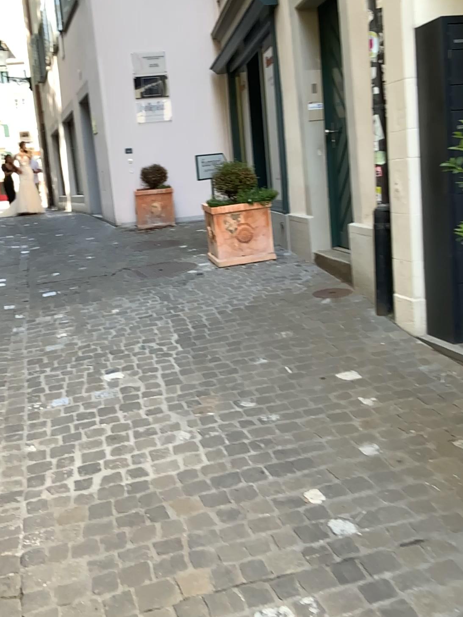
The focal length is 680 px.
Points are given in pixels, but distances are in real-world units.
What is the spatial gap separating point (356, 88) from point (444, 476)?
2600 mm

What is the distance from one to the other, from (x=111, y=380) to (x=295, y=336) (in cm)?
115

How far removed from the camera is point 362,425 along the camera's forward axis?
117 inches

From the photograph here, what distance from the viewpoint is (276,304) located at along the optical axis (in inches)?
188

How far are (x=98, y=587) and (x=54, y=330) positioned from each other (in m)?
2.88

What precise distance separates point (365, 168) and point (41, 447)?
2.65 m

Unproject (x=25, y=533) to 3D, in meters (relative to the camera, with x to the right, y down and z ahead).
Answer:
(-0.71, 0.78, 2.36)

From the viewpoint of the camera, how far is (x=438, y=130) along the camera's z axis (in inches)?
143

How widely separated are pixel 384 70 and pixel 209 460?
99.1 inches

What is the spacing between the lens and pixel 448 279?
3.81m

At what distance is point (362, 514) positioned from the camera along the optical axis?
2331 millimetres

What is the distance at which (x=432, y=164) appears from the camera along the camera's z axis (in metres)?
3.72

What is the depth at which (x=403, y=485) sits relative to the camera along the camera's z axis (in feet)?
8.14

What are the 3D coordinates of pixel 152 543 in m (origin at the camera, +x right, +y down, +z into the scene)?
(-0.26, 0.77, 2.26)

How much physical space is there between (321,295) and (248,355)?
115 centimetres

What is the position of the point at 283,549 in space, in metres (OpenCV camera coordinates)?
(0.16, 0.76, 2.18)

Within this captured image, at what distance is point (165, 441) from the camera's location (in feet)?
9.71

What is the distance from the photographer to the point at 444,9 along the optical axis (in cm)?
363
